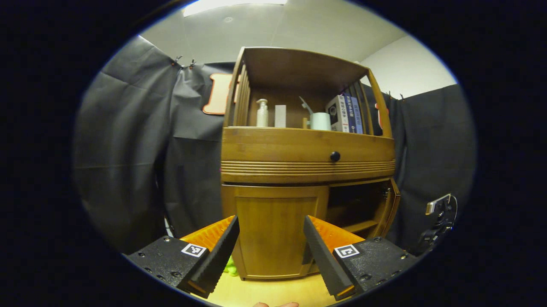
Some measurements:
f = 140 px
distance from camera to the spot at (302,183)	31.9 cm
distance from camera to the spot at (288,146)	31.6 cm
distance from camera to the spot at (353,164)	32.2 cm
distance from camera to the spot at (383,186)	35.7 cm
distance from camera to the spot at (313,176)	31.4 cm
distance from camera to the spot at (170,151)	55.9 cm
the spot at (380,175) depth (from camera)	32.0 cm
